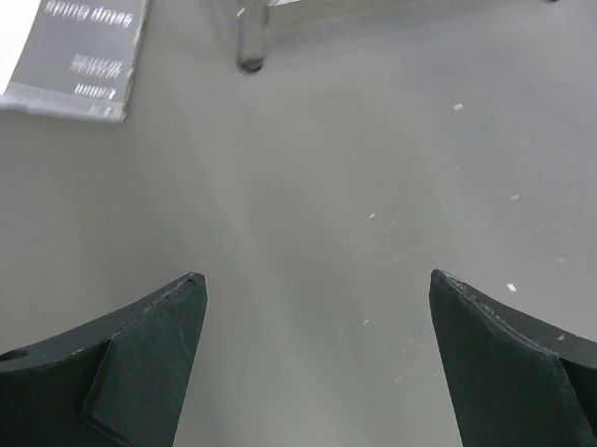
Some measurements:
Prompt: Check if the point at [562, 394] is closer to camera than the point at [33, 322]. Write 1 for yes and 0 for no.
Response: 1

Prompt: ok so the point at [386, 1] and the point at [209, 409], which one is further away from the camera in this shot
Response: the point at [386, 1]

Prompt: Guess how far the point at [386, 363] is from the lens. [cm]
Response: 32.0cm

